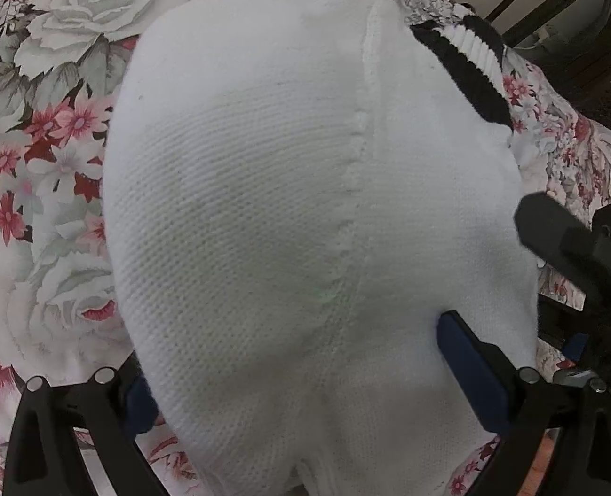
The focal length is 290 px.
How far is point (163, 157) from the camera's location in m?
0.063

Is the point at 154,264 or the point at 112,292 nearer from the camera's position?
the point at 154,264

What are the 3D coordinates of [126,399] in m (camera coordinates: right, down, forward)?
(-0.048, 0.041, 0.059)

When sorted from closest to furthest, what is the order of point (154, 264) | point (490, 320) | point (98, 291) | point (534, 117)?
point (154, 264)
point (98, 291)
point (490, 320)
point (534, 117)

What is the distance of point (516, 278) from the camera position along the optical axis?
0.393ft

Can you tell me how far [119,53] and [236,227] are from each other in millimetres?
108

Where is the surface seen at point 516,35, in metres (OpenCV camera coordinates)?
(0.399, -0.407, 0.326)

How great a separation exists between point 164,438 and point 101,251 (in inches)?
3.14

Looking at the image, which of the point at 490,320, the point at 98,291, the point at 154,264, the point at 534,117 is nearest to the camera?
the point at 154,264

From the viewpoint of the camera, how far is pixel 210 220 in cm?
6.9

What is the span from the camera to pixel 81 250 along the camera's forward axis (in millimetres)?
84

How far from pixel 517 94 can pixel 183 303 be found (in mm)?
289

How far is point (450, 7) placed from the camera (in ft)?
0.563

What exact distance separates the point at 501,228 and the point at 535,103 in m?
0.195

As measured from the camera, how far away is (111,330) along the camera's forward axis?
87 mm

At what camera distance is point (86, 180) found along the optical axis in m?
0.085

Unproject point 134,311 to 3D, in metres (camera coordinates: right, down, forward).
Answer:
(-0.041, 0.016, 0.060)

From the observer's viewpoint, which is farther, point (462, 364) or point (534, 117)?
point (534, 117)

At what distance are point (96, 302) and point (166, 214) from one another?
5.6 centimetres

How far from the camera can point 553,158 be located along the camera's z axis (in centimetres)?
19.1

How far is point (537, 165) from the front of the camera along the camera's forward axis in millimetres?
178

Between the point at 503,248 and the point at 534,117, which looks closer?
the point at 503,248

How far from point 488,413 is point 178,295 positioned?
8.9 centimetres
